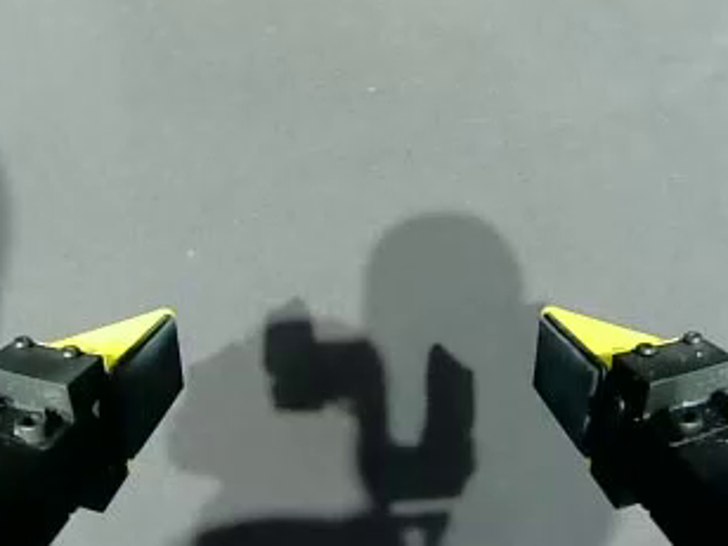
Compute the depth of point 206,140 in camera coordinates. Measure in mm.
237 millimeters
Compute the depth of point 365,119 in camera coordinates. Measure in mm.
239 millimeters
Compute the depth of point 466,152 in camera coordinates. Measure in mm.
237 millimeters
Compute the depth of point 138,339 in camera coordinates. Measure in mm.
100 millimeters
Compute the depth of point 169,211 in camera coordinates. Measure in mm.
233 millimeters
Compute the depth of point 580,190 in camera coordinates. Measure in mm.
235 millimeters
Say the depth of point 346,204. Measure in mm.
234 millimeters
